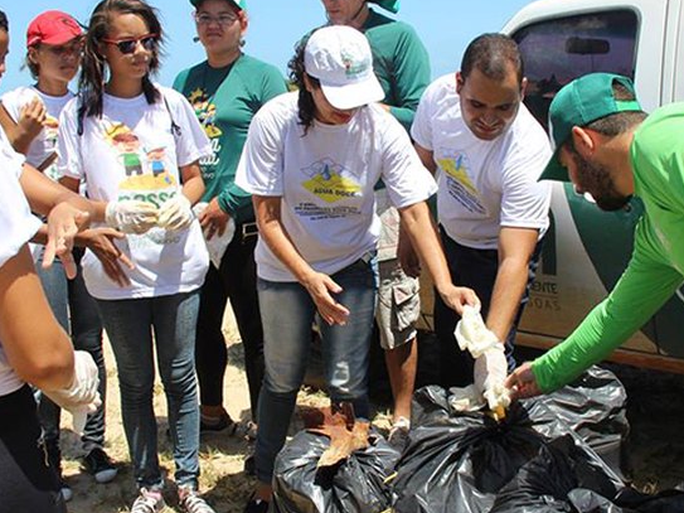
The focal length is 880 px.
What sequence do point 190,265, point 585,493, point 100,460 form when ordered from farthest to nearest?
point 100,460 → point 190,265 → point 585,493

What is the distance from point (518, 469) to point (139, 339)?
1.59 m

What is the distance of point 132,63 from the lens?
132 inches

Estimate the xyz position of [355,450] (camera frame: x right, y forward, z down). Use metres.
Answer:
(0.05, 2.85, 0.62)

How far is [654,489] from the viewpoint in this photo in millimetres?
3539

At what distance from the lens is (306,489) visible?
9.04ft

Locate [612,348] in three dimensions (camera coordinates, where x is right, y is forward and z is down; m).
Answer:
(0.77, 2.46, 0.26)

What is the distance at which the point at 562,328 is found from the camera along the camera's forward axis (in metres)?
3.76

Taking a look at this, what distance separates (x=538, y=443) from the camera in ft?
8.36

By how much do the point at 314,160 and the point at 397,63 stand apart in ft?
3.77

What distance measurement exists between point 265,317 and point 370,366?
1676mm

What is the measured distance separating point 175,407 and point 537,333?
159 cm

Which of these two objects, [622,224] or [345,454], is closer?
[345,454]

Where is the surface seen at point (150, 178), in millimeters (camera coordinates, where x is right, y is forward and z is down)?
(-717, 3356, -294)

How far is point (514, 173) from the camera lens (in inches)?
124

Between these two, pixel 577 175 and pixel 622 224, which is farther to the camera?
pixel 622 224

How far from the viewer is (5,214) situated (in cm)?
150

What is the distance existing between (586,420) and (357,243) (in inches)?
41.2

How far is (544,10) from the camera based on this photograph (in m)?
3.94

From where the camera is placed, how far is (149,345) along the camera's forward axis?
3477 mm

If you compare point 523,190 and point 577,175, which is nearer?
point 577,175

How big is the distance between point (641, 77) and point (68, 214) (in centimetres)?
233

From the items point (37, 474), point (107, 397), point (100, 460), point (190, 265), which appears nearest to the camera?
point (37, 474)
